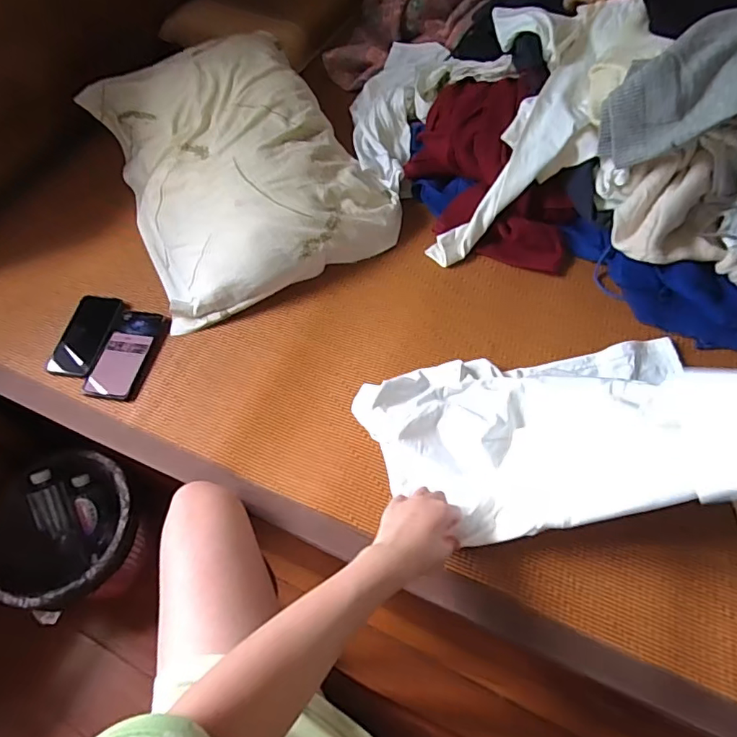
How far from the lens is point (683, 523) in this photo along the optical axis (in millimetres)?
647

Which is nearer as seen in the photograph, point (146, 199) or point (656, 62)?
point (656, 62)

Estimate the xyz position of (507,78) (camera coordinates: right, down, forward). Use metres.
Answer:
(0.248, -0.520, 0.897)

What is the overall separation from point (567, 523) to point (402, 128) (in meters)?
0.818

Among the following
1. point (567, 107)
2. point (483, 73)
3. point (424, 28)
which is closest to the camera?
point (567, 107)

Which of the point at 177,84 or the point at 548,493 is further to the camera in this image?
the point at 177,84

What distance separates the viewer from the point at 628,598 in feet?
1.962

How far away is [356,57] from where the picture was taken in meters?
1.207

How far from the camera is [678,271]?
0.795m

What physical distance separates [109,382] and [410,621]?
0.645 meters

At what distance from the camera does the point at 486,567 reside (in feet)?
2.004

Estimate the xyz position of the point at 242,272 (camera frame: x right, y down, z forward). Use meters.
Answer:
(-0.202, -0.155, 0.802)

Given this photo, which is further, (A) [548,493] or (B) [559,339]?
(B) [559,339]

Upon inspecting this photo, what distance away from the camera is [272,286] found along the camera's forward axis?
83.2 centimetres

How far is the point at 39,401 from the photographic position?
89.0cm

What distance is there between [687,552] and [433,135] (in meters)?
0.753

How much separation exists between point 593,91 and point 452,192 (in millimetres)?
274

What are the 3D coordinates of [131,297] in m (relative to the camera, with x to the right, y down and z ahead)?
(-0.414, -0.125, 0.863)

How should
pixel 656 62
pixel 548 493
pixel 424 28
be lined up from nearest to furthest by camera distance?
pixel 548 493, pixel 656 62, pixel 424 28

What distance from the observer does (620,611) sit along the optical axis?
1.938 ft

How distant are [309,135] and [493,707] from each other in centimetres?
125.9

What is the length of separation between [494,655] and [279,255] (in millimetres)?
748

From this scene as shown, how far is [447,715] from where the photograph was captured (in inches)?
44.41
